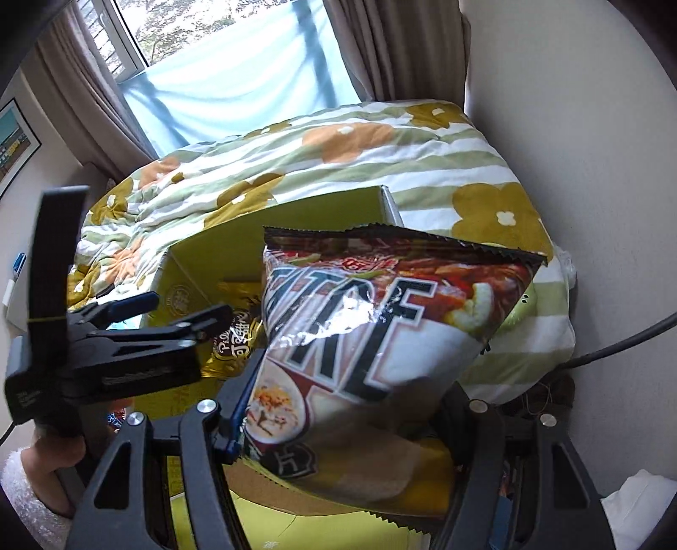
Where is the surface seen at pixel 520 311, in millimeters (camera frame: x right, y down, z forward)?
(338, 43, 401)

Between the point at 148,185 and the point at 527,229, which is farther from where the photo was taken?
the point at 148,185

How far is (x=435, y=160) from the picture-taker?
2.157 feet

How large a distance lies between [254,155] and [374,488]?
1.02m

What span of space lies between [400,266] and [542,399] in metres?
0.73

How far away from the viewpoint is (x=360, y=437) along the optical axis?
63 millimetres

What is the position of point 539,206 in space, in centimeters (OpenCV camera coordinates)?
(65.0, -26.7, 63.1)

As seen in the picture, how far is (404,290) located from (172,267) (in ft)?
0.91

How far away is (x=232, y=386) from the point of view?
0.290ft

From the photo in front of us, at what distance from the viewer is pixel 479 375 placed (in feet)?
1.43

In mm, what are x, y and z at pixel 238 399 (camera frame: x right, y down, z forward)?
(-36, 40, 82)

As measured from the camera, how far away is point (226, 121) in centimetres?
115.7

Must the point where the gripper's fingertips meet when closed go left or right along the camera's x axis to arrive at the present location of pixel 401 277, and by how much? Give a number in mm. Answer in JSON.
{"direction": "right", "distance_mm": 20}

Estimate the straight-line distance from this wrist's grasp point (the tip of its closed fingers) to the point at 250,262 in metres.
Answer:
0.19

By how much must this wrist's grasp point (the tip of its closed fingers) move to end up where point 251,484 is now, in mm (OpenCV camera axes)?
(-98, 179, 85)

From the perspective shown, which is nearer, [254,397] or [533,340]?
[254,397]

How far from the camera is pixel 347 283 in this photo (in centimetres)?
8.9

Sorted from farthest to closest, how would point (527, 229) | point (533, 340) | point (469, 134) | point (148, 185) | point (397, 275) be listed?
point (148, 185) → point (469, 134) → point (527, 229) → point (533, 340) → point (397, 275)

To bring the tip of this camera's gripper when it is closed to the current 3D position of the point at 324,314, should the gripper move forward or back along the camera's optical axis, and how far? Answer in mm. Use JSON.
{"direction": "back", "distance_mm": 49}

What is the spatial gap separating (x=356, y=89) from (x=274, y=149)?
0.61 m

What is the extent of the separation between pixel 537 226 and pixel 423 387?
25.43 inches

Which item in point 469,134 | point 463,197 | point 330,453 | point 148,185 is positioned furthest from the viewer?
point 148,185

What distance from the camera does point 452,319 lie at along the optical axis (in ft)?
0.22

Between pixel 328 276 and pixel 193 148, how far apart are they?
1.43 meters

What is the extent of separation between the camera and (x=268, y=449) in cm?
6.2

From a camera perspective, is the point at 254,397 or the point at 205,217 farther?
the point at 205,217

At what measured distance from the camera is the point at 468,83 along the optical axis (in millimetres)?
805
